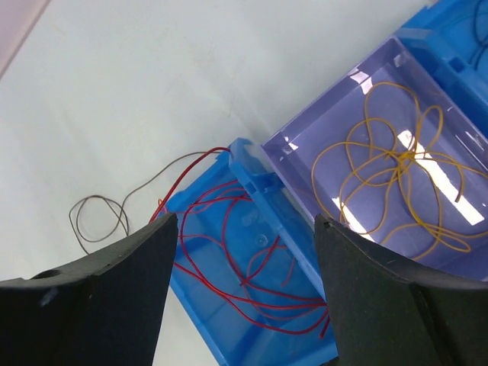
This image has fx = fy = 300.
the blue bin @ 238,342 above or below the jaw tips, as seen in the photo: below
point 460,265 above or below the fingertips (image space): below
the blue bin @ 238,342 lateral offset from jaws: 9mm left
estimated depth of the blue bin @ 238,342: 340mm
